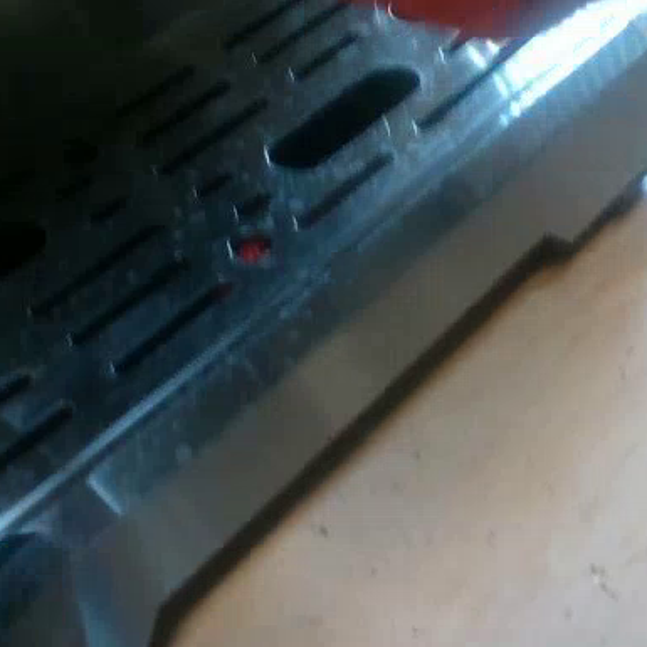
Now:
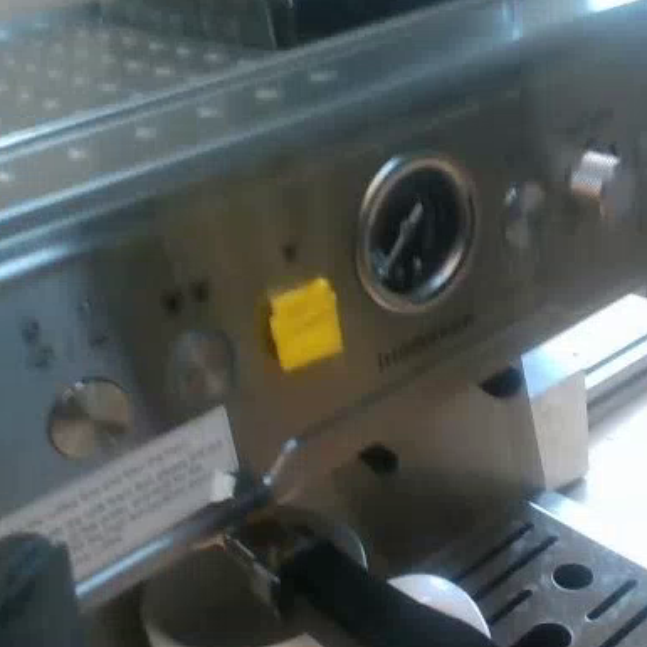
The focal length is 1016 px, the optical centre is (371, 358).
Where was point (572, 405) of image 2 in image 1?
out of view
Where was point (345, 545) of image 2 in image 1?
out of view
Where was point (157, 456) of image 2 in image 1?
out of view
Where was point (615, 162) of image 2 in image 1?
out of view
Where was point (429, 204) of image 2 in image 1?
out of view
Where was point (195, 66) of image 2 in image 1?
out of view
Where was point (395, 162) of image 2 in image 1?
out of view
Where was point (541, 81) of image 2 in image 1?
out of view
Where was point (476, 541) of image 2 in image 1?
out of view
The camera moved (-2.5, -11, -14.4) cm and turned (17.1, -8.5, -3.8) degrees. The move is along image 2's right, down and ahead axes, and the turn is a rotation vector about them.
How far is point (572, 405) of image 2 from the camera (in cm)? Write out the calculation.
Same point in image 1: out of view, so can't triangulate
Depth ≈ 61.0 cm
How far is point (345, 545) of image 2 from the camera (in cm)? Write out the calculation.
Same point in image 1: out of view, so can't triangulate
Depth ≈ 30.5 cm
